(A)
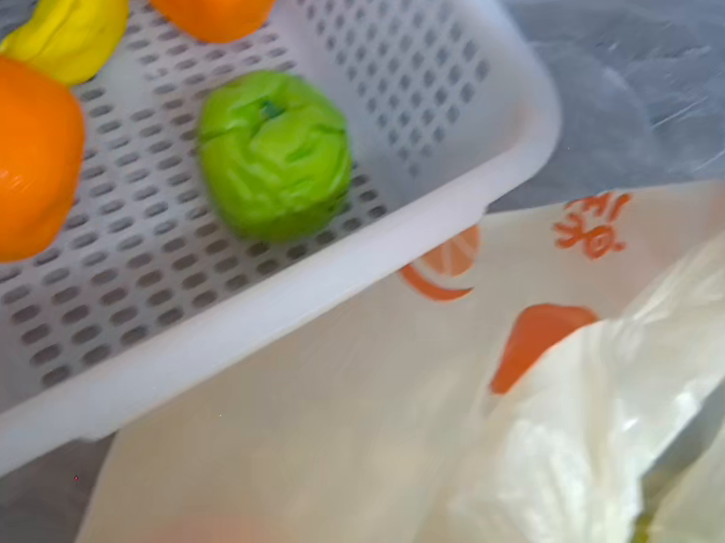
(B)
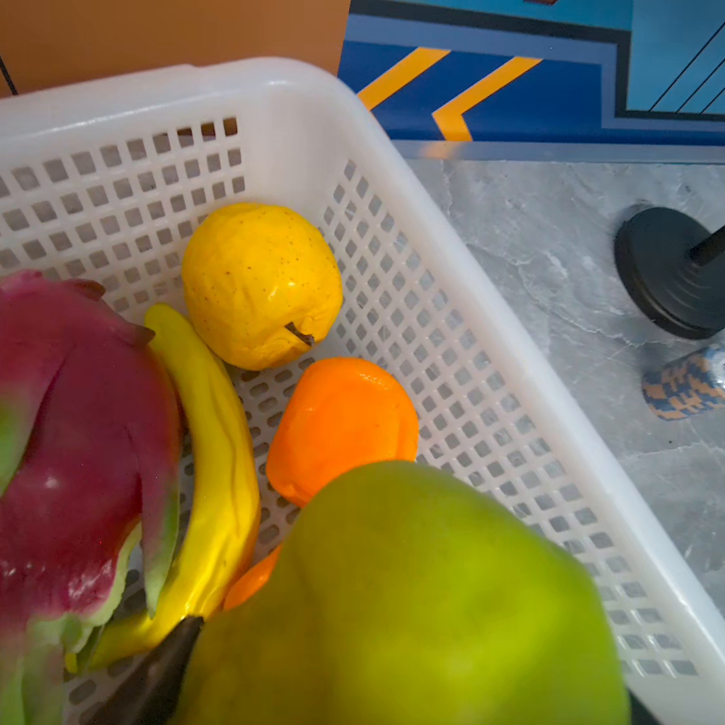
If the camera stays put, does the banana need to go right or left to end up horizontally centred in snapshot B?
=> right
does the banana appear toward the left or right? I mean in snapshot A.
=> left
